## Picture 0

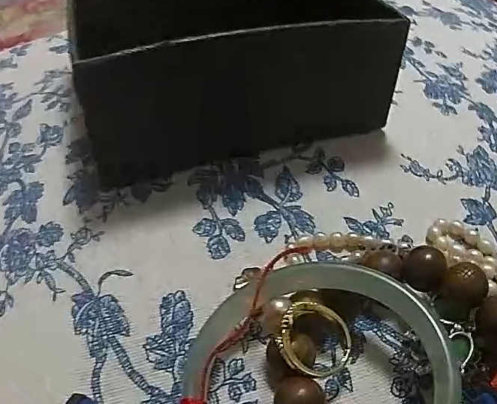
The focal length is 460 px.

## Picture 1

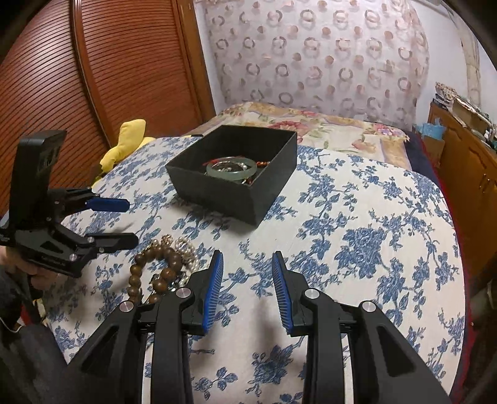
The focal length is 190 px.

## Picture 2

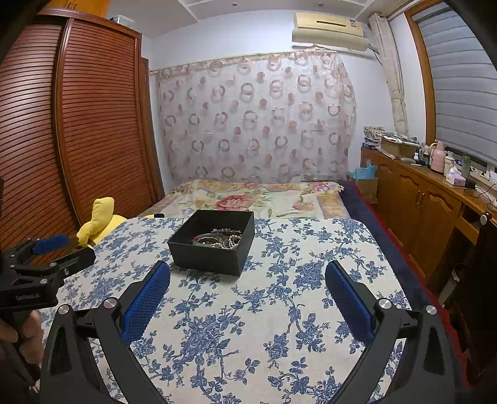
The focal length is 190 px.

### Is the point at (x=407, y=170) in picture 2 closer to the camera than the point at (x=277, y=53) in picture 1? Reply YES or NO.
YES.

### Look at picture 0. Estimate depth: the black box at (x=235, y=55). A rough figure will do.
0.15 meters.

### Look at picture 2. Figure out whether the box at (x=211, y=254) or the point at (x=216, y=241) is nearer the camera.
The box at (x=211, y=254).

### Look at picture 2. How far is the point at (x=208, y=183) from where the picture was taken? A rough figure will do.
1.54 meters.

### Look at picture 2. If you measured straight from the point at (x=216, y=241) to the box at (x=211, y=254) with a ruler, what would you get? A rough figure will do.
0.08 meters.

